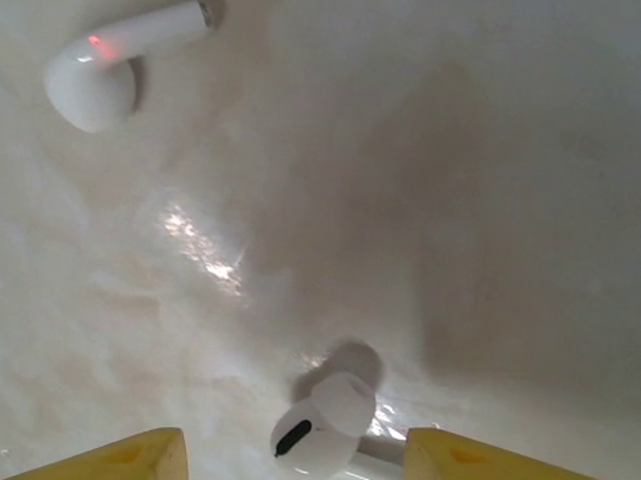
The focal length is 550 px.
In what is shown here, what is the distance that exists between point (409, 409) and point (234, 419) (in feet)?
0.127

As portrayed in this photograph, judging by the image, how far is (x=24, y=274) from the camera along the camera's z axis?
0.397 feet

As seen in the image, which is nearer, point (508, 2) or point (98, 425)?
point (508, 2)

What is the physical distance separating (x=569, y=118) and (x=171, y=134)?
7.1 centimetres

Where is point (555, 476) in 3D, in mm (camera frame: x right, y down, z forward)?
(31, 31, 73)

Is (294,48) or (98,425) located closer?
(294,48)

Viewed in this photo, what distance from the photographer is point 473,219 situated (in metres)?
0.098

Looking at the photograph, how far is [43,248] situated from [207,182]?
43 millimetres

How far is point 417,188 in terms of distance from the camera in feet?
0.324

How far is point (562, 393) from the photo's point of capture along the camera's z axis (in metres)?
0.104

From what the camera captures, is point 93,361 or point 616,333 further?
point 93,361

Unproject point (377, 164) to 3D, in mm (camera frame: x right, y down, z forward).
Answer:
(10, -13, 99)

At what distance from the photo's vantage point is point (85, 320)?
12.1cm

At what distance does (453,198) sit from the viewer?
0.322 ft

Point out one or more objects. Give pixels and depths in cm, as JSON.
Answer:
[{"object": "worktop", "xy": [542, 118], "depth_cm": 9.2}]

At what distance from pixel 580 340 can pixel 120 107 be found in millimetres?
95

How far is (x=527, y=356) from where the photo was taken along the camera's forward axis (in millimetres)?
103

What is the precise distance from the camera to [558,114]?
91 millimetres
